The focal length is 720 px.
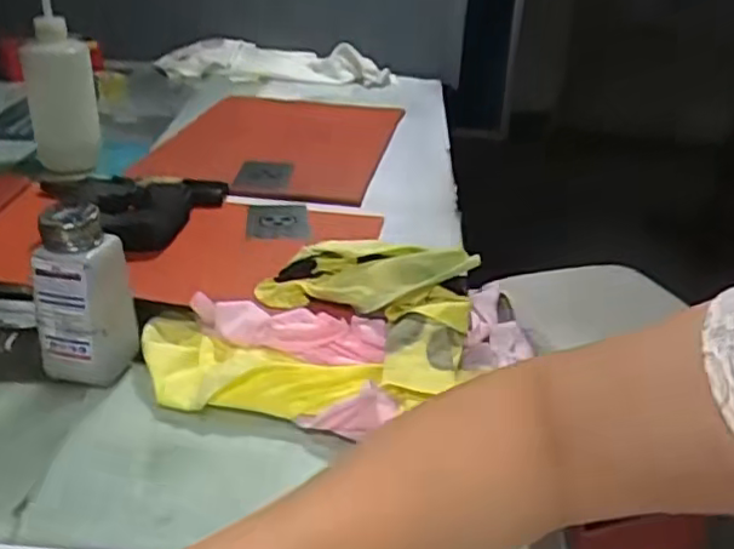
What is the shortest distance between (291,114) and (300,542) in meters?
0.98

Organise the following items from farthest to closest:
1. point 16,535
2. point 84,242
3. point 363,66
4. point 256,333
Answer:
point 363,66, point 256,333, point 84,242, point 16,535

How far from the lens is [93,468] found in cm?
45.8

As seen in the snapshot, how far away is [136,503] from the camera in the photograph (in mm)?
435

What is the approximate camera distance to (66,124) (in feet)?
2.90

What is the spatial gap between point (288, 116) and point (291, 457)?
2.580 feet

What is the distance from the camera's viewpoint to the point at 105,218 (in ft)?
2.20

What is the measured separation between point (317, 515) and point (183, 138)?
2.800 ft

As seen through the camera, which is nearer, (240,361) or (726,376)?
(726,376)

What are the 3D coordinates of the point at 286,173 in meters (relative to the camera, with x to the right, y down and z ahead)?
(-0.099, -0.123, 0.876)

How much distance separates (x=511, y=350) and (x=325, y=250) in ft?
0.57

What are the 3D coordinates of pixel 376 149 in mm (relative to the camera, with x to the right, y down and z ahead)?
(15, -211, 1211)

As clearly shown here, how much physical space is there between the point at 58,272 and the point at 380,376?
235 mm

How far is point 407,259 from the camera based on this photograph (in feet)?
1.89

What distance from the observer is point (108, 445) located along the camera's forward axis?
0.47 meters

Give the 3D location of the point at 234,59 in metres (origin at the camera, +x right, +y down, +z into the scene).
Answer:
(-0.250, -0.404, 1.348)

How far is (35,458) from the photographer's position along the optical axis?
49.8cm

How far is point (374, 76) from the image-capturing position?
4.332 ft

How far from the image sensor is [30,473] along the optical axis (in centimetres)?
49.4

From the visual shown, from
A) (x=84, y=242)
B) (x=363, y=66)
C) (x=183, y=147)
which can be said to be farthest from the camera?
(x=363, y=66)

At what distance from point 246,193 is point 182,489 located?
0.42 metres

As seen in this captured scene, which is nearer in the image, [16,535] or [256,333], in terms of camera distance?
[16,535]
